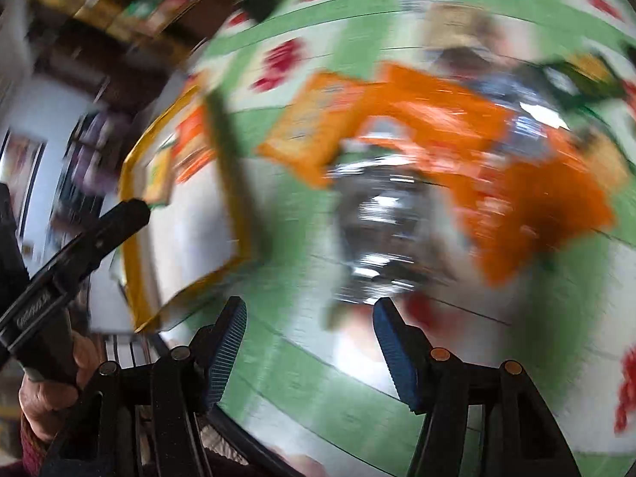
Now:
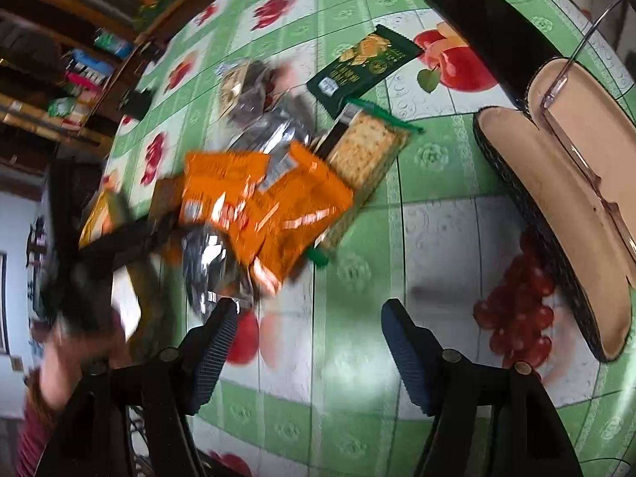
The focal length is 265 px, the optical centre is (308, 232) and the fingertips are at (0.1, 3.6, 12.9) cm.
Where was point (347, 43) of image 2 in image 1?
[563, 45]
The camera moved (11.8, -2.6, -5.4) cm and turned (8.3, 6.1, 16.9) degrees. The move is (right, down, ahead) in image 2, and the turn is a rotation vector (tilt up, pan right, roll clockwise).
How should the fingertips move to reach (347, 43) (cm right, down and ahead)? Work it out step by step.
Same point in image 1: (563, 45)
Lens distortion: too large to triangulate
Estimated depth ~ 19.0 cm
Right of the camera ~ 3.5 cm
Down from the camera ~ -16.9 cm
Offset = (right, down, depth) - fingertips = (3.5, -16.9, 19.0) - (0.1, 3.6, 12.9) = (3.4, -20.5, 6.1) cm
Between the fingers? no
